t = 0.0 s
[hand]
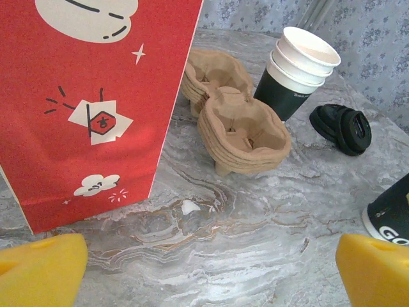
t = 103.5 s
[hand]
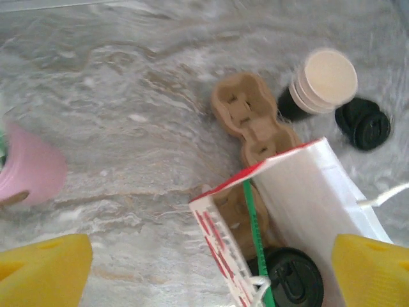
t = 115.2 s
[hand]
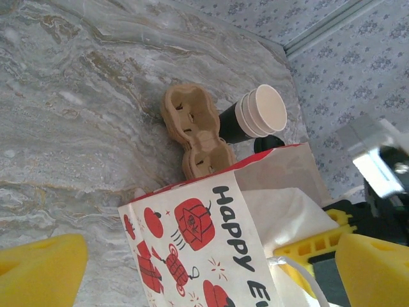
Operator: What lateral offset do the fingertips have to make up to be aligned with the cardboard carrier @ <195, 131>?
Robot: 2.8 cm to the left
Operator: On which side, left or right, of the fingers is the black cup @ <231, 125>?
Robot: right
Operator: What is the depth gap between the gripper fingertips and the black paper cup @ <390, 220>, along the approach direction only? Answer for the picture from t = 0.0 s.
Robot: 18.1 cm
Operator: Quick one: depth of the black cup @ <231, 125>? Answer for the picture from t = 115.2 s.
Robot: 47.3 cm
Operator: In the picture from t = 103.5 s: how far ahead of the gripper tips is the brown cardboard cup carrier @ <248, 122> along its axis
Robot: 35.4 cm
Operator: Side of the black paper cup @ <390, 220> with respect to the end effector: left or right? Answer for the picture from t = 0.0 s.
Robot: right
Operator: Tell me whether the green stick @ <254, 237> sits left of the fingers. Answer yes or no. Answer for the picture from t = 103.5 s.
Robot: no
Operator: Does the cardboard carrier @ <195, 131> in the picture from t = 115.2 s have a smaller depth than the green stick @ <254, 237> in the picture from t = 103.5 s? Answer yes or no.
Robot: no
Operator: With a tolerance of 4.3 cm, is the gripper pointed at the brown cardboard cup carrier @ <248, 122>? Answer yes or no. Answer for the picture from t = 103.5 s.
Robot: no
